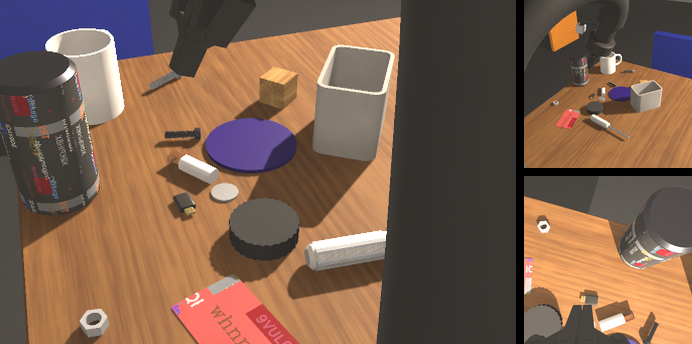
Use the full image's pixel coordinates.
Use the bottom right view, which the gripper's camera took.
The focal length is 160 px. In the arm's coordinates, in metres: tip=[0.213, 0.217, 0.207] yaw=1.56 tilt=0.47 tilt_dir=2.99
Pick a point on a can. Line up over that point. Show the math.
Can: pixel (666, 228)
Going straight down, the gripper lands at: (583, 300)
Gap right in the picture ≈ 0.072 m
Gap up in the picture ≈ 0.068 m
Picture right, in the arm's axes = (cos(yaw), sin(yaw)) = (cos(1.56), sin(1.56)) = (0.011, 1.000)
Picture up, in the arm's axes = (-sin(yaw), cos(yaw)) = (-1.000, 0.011)
Move = gap right × picture right + gap up × picture up = 0.072 × (0.011, 1.000) + 0.068 × (-1.000, 0.011) = (-0.067, 0.073) m
New position = tip + move = (0.213, 0.217) + (-0.067, 0.073) = (0.146, 0.290) m
Distance to move = √((-0.067)² + 0.073²) = 0.099 m
Lined up before the move (within 0.02 m)? 0.099 ≥ 0.02, so no
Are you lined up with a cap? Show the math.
Cap: pixel (540, 322)
Going straight down, the gripper lands at: (583, 300)
Gap right in the picture ≈ -0.059 m
Gap up in the picture ≈ -0.027 m
Picture right, in the arm's axes = (cos(yaw), sin(yaw)) = (cos(1.56), sin(1.56)) = (0.011, 1.000)
Picture up, in the arm's axes = (-sin(yaw), cos(yaw)) = (-1.000, 0.011)
Move = gap right × picture right + gap up × picture up = -0.059 × (0.011, 1.000) + (-0.027) × (-1.000, 0.011) = (0.026, -0.059) m
New position = tip + move = (0.213, 0.217) + (0.026, -0.059) = (0.239, 0.158) m
Distance to move = √(0.026² + (-0.059)²) = 0.064 m
Lined up (within 0.02 m)? 0.064 ≥ 0.02, so no
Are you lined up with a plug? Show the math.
Plug: pixel (590, 299)
Going straight down, the gripper lands at: (583, 300)
Gap right in the picture ≈ 0.010 m
Gap up in the picture ≈ 0.001 m
Picture right, in the arm's axes = (cos(yaw), sin(yaw)) = (cos(1.56), sin(1.56)) = (0.011, 1.000)
Picture up, in the arm's axes = (-sin(yaw), cos(yaw)) = (-1.000, 0.011)
Move = gap right × picture right + gap up × picture up = 0.010 × (0.011, 1.000) + 0.001 × (-1.000, 0.011) = (-0.001, 0.010) m
New position = tip + move = (0.213, 0.217) + (-0.001, 0.010) = (0.212, 0.227) m
Distance to move = √((-0.001)² + 0.010²) = 0.010 m
Lined up (within 0.02 m)? 0.010 < 0.02, so yes
